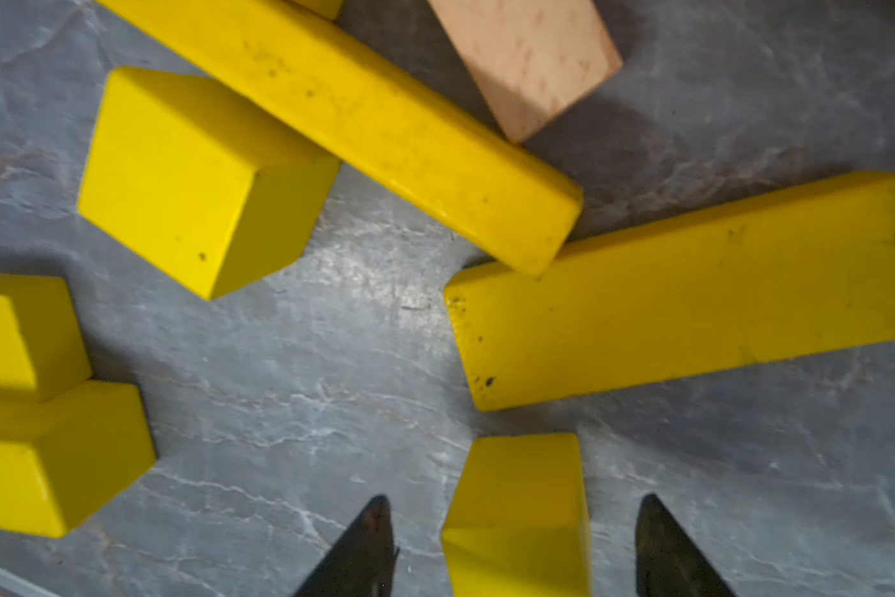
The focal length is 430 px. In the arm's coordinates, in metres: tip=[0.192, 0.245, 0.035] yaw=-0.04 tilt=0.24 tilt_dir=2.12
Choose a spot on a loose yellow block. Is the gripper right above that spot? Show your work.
Loose yellow block: at (517, 545)
Where the gripper would land: (511, 525)
Error right in the image ≈ 0.002 m
Error up in the image ≈ 0.000 m
Image right, in the arm's axes = (cos(yaw), sin(yaw)) = (cos(-0.04), sin(-0.04)) = (0.999, -0.040)
Image up, in the arm's axes = (-sin(yaw), cos(yaw)) = (0.040, 0.999)
Move = error right × image right + error up × image up = 0.002 × (0.999, -0.040) + 0.000 × (0.040, 0.999) = (0.002, 0.000) m
New position = tip + move = (0.192, 0.245) + (0.002, 0.000) = (0.194, 0.245) m
Length of the move = √(0.002² + 0.000²) = 0.002 m
Lined up (within 0.02 m)? 0.002 < 0.02, so yes
